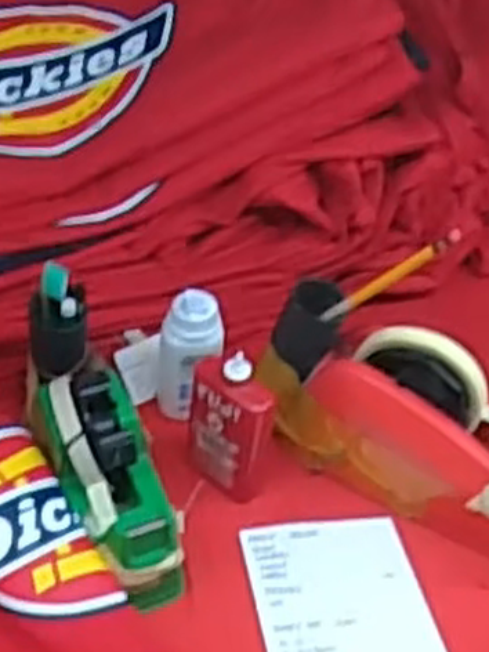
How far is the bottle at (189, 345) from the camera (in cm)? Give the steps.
Opposite edges: (192, 288), (183, 421)
Real size ≈ 9.4 cm
Size in the image = √((192 - 183)² + (421 - 288)²) = 133 px
Focal length ≈ 1080 px
Distance from the camera = focal length × real size / size in the image = 1080 × 9.4 / 133 = 76.3 cm
